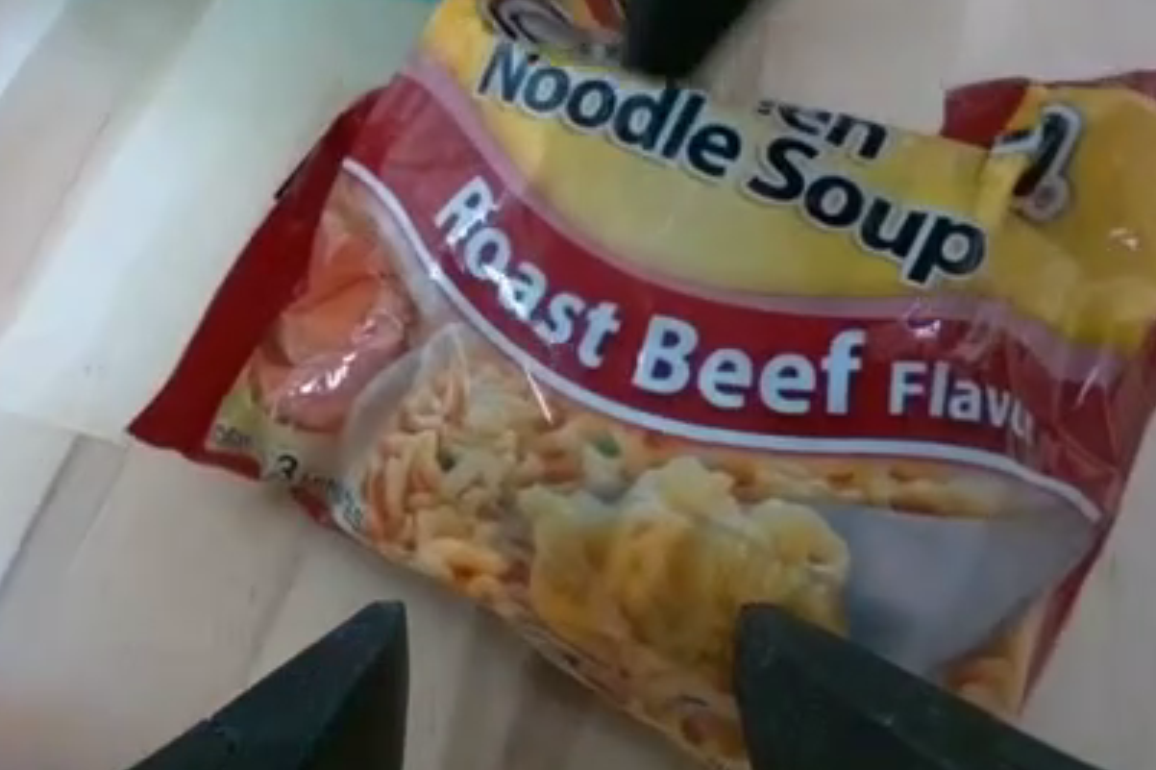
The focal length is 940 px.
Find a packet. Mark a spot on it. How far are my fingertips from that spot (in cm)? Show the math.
Where the fingertips would meet: at (576, 641), depth ≈ 11.0 cm
Packet: at (676, 356), depth ≈ 11.1 cm
Ahead = object depth - fingertip depth = 11.1 - 11.0 = 0.1 cm
Right of the fingertips ≈ 1.2 cm
Down from the fingertips ≈ -3.4 cm
Distance = √(ahead² + right² + down²) = √(0.1² + 1.2² + (-3.4)²) = 3.6 cm
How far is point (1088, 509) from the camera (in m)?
0.10
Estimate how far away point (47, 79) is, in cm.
23.2
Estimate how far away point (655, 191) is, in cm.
11.2
